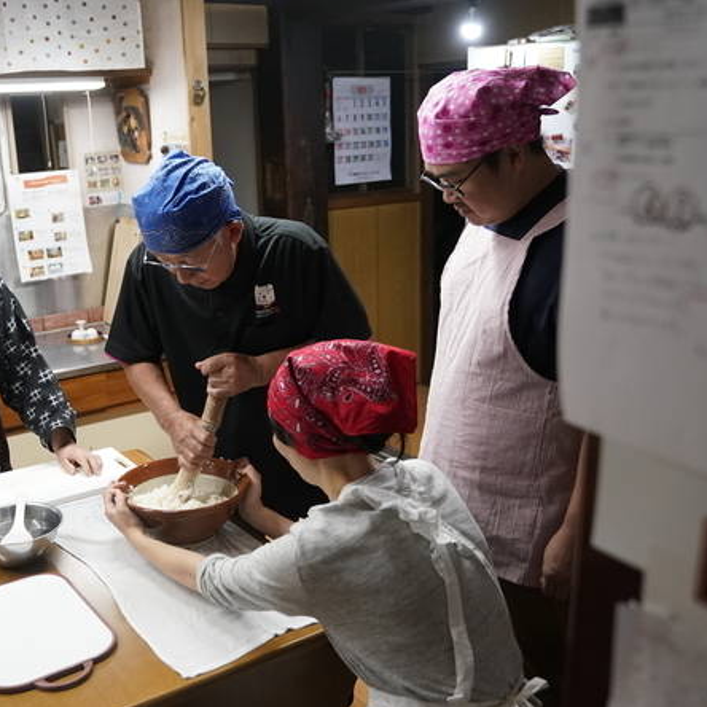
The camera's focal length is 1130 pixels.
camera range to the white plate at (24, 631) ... 232 cm
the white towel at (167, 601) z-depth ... 242 cm
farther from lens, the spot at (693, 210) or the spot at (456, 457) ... the spot at (456, 457)
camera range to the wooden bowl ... 256 cm
